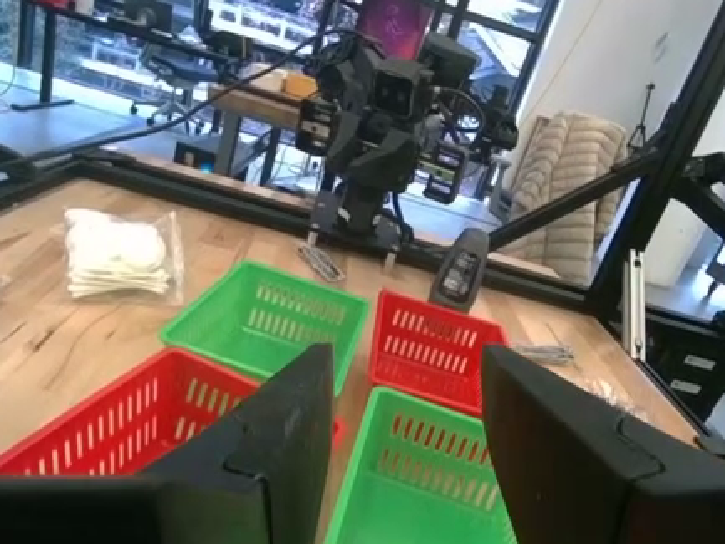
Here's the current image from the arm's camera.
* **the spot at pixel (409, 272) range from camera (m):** 0.72
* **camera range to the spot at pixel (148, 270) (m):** 0.46
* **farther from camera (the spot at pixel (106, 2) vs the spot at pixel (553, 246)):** spot at pixel (106, 2)
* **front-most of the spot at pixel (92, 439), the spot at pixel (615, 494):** spot at pixel (615, 494)
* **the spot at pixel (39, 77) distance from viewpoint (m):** 4.36
